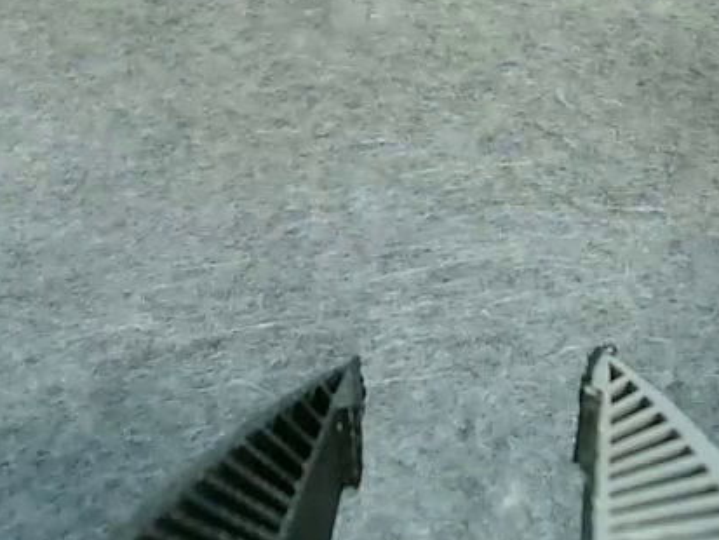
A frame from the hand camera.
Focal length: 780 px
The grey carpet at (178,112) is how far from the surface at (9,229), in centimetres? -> 6.9cm
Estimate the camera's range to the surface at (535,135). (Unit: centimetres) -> 27.2cm
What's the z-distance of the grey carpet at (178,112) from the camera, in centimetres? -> 27.8cm
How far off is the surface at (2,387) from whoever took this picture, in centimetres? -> 21.2cm
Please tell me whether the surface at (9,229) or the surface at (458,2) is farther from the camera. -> the surface at (458,2)
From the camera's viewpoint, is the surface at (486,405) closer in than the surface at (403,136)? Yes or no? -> yes
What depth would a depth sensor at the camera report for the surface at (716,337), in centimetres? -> 22.0cm
